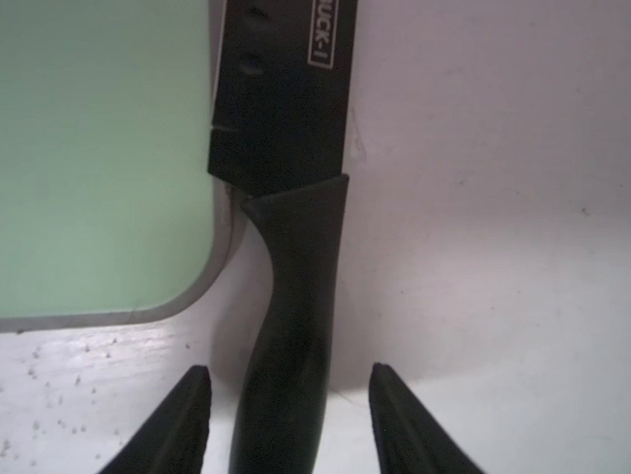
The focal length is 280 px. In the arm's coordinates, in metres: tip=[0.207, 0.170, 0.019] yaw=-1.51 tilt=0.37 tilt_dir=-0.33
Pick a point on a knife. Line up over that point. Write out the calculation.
Knife: at (290, 16)
Where the gripper would land: (289, 382)
Offset right in the image ≈ 0.000 m
Offset up in the image ≈ 0.111 m
Image right, in the arm's axes = (cos(yaw), sin(yaw)) = (cos(-1.51), sin(-1.51)) = (0.061, -0.998)
Image up, in the arm's axes = (-sin(yaw), cos(yaw)) = (0.998, 0.061)
Move = offset right * image right + offset up * image up = 0.000 * (0.061, -0.998) + 0.111 * (0.998, 0.061) = (0.111, 0.007) m
Target = tip + move = (0.207, 0.170) + (0.111, 0.007) = (0.318, 0.177) m
Length of the move = sqrt(0.111^2 + 0.007^2) = 0.111 m
Lined up already (within 0.02 m)? 0.111 >= 0.02, so no
